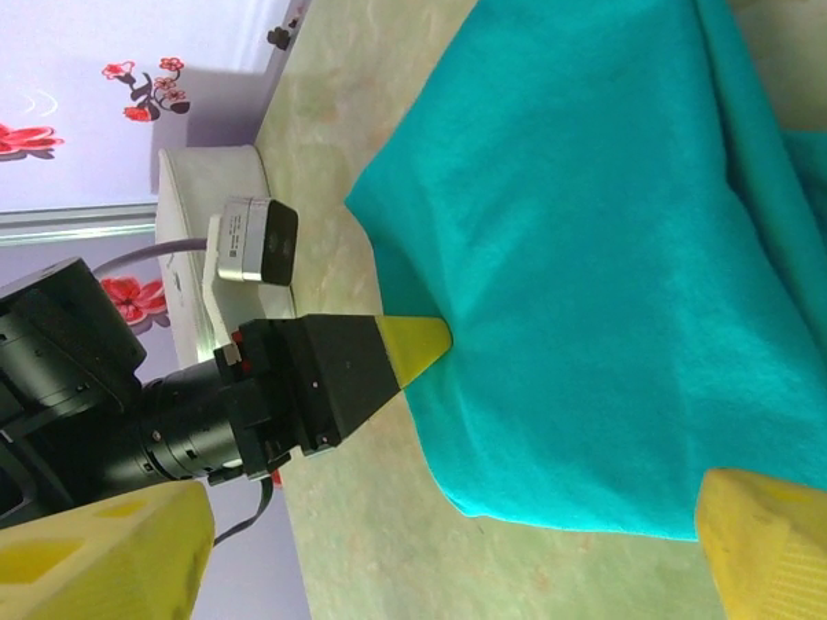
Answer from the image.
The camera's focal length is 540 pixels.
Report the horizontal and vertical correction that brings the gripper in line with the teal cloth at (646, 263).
right 2.4 inches / up 0.5 inches
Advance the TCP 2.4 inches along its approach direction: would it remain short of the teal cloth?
yep
